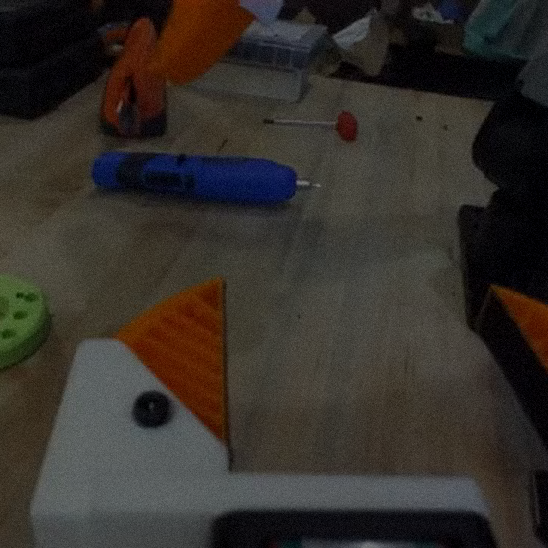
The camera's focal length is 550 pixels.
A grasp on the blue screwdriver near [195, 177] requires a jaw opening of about 4 centimeters.
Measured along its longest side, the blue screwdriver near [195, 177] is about 20 centimeters.
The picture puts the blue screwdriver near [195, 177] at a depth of 54 centimeters.
